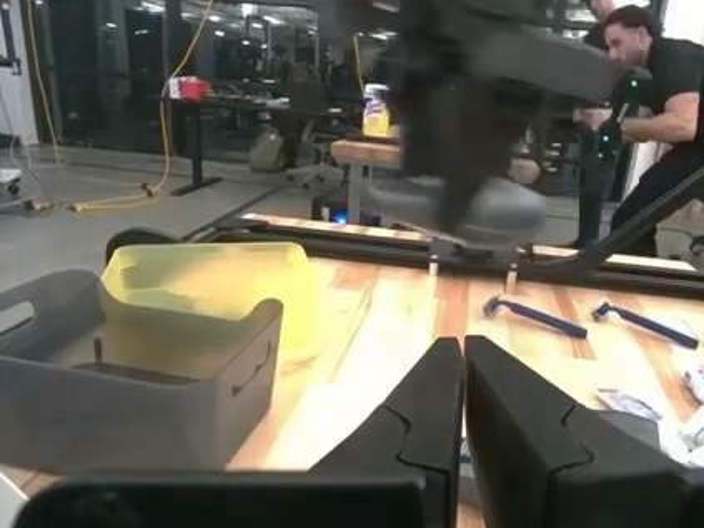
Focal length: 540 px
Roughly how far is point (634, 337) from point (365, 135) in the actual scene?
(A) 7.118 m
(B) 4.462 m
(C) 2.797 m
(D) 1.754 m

D

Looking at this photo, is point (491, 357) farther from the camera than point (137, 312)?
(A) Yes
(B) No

B

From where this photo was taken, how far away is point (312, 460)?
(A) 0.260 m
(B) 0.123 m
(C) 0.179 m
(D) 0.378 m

D

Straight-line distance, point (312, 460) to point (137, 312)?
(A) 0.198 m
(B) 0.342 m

A

